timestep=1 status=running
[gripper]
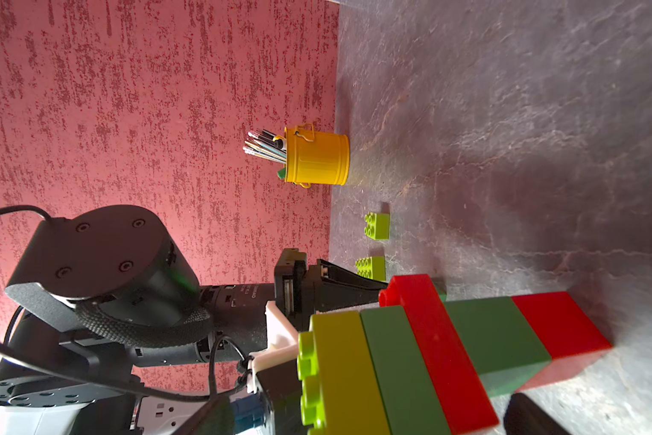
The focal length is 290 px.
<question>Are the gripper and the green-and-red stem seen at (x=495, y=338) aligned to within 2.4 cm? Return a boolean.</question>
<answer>false</answer>
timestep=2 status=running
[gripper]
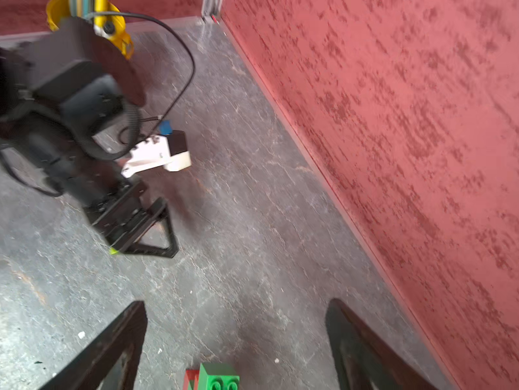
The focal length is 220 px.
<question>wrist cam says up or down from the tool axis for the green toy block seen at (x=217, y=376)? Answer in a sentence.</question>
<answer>In the camera picture, the vertical way to aim at the green toy block seen at (x=217, y=376) is down.</answer>
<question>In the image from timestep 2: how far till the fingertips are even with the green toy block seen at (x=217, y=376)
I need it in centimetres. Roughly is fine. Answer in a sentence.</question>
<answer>Ignoring sideways offset, the green toy block seen at (x=217, y=376) is ahead of the fingertips along the tool axis by 5 cm.</answer>
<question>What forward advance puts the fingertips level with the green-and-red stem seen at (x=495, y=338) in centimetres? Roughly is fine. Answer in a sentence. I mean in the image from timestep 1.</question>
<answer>In the gripper's forward direction, the gap from the tips to the green-and-red stem seen at (x=495, y=338) measures 3 cm.</answer>
